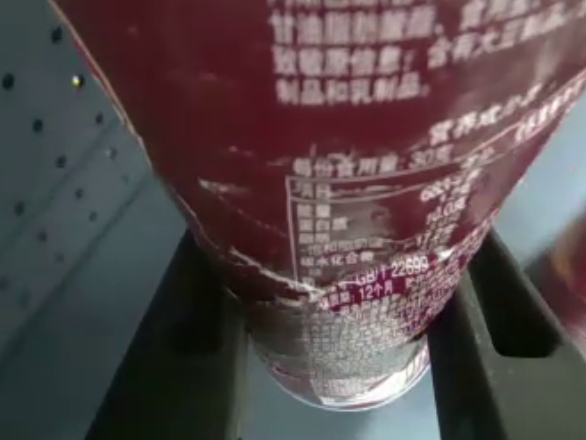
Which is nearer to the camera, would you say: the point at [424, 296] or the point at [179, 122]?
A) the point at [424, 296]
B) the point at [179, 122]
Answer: B
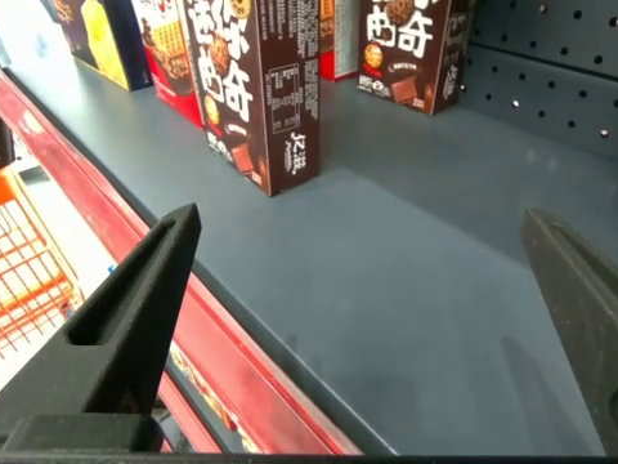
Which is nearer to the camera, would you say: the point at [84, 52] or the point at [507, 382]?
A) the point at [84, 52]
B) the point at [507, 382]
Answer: B
